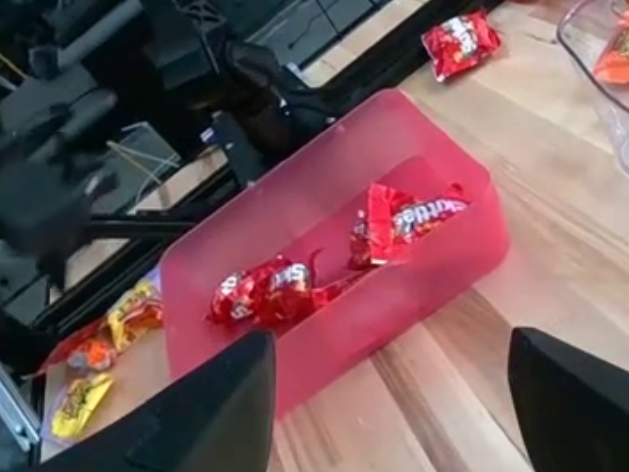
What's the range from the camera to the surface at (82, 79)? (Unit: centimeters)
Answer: 110.8 cm or so.
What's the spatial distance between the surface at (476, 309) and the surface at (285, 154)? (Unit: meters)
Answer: Roughly 0.304 m in a straight line.
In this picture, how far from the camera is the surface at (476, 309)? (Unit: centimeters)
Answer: Roughly 37.9 cm from the viewpoint.
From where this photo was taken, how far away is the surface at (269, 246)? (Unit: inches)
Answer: Its depth is about 21.2 in.
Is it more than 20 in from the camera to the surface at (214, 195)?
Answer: yes
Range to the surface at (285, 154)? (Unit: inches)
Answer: Close to 24.2 in.
